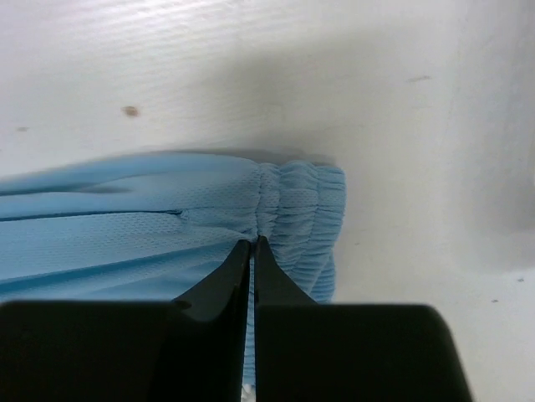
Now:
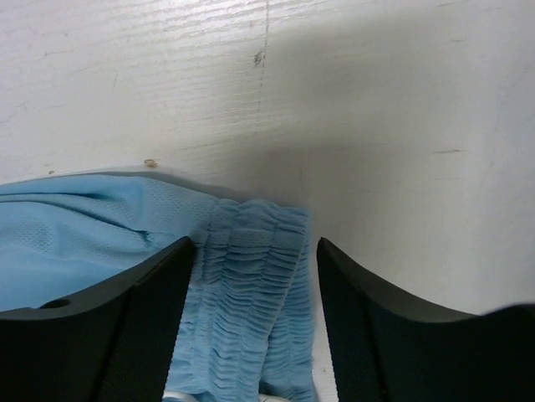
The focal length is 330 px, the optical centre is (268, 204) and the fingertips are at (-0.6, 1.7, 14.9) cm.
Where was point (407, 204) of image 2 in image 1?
[385, 136]
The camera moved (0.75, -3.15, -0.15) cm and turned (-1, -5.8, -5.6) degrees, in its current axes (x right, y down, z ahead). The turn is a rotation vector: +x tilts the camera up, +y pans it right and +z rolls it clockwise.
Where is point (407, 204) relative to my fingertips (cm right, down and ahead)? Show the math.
In image 1: (385, 136)
Lens distortion: small
Without the rotation = (385, 136) rotated by (1, 5.8, 5.6) degrees = (431, 141)
Disparity in y = 141 - 204 = -63 px
Pixels from centre = 141 - 204 = -63 px
Depth = (focal length * move down - pixels from centre * move ahead) / disparity = (330 * (-3.15) - (-63) * (-0.15)) / (-63) = (-1039.5 - 9.45) / (-63) = -1048.95 / (-63) = 16.7 cm
Right of the camera = (x - centre x) * depth / focal length = (407 - 268) * 16.7 / 330 = 7.0 cm
Down from the camera = (y - centre y) * depth / focal length = (204 - 204) * 16.7 / 330 = 0.0 cm
Offset = (right, down, depth) - fingertips = (7.0, 0.0, 16.7) - (-0.6, 1.7, 14.9) = (7.6, -1.7, 1.8) cm
Would the fingertips close on that exact spot? no
